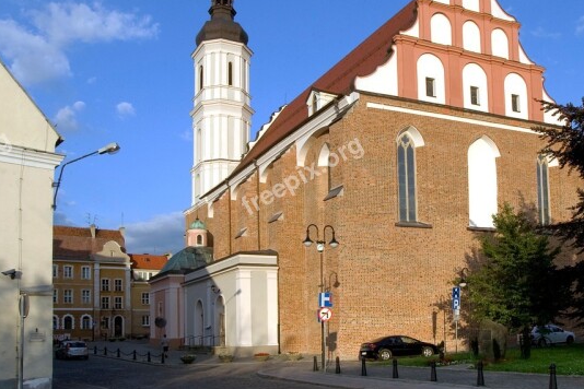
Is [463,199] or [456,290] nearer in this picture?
[456,290]

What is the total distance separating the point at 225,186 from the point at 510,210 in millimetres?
29460

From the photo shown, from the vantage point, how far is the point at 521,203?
36.6 metres

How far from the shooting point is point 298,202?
1554 inches

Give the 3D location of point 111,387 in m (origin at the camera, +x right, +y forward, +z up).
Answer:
(-6.23, 23.15, -6.66)

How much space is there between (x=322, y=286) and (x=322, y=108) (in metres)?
9.58

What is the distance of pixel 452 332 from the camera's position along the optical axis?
3310cm

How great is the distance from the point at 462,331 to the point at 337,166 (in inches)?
415

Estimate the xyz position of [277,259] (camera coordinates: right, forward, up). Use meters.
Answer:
(-0.84, 38.74, -3.79)

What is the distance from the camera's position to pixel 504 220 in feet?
93.9

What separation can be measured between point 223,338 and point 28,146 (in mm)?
24863

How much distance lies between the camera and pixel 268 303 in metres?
38.2

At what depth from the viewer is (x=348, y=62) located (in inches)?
1724

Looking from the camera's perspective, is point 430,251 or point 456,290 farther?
point 430,251

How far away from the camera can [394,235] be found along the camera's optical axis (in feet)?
106

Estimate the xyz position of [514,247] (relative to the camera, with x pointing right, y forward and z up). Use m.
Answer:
(9.40, 27.56, -2.24)

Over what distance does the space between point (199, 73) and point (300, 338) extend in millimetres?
33246

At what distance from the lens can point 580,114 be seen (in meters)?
24.9

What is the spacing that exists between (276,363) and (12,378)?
1648 centimetres

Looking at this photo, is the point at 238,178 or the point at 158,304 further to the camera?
the point at 158,304

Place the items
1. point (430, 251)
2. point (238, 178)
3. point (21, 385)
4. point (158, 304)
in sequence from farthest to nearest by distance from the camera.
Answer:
point (158, 304), point (238, 178), point (430, 251), point (21, 385)

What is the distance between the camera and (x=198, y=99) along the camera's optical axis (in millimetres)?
62502

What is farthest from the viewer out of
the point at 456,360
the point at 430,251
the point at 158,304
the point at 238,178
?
the point at 158,304
